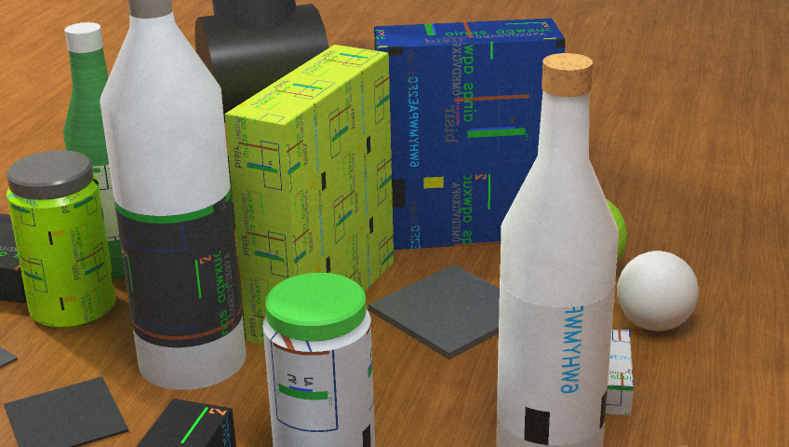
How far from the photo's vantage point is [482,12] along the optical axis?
1.781 m

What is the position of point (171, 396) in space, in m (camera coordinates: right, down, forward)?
(-0.175, 0.136, 0.941)

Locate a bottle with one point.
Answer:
[173, 204]

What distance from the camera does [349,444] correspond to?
81.9 centimetres

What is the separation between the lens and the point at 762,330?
100.6 cm

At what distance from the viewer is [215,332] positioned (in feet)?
3.066

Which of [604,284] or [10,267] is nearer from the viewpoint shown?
[604,284]

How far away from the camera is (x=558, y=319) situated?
0.766 meters

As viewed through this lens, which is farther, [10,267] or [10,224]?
[10,224]

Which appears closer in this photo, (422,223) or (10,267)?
(10,267)

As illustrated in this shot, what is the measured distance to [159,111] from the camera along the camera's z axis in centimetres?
84.0

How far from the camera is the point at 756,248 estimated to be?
3.709 feet

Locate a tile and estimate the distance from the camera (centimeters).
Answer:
[444,311], 103.0 centimeters

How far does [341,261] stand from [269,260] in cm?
8.4

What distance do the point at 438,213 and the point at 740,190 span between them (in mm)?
336

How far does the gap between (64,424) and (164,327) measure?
4.07 inches

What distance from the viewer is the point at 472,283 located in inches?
42.15

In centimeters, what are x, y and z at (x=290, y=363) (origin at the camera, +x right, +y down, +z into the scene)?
(-6.8, 9.2, 78.6)

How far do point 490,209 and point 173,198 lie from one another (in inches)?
14.24
